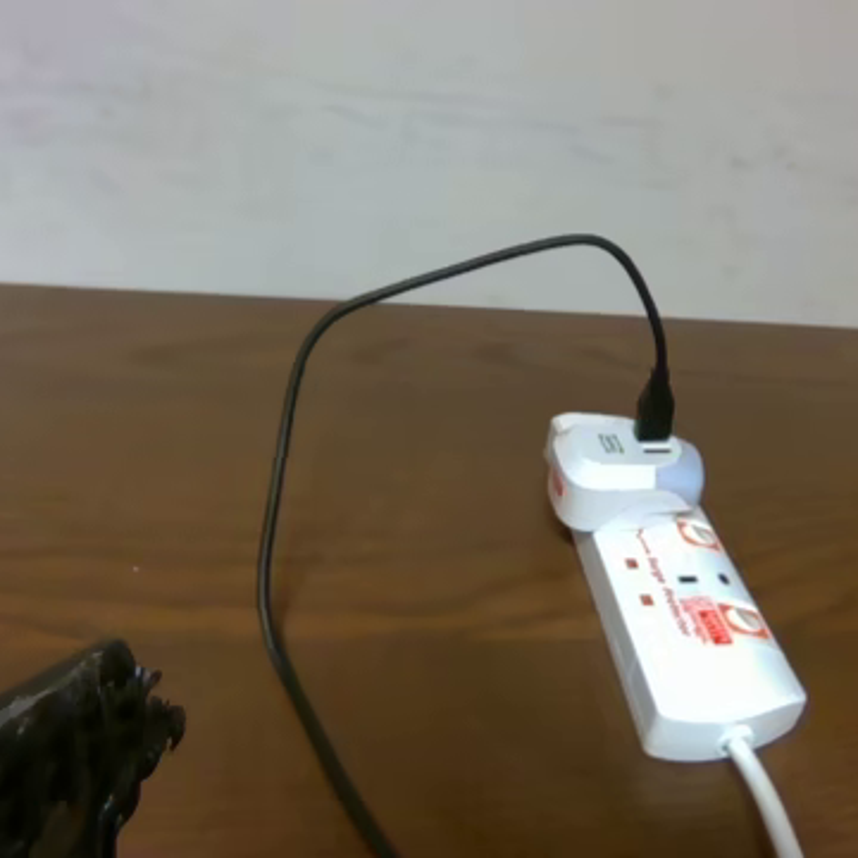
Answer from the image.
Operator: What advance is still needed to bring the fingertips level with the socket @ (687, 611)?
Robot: Estimated 18.7 centimetres.
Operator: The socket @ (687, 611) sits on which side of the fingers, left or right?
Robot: Right!
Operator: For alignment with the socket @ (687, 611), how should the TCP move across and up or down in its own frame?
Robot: Move the gripper 6.9 centimetres right and 13.1 centimetres down.
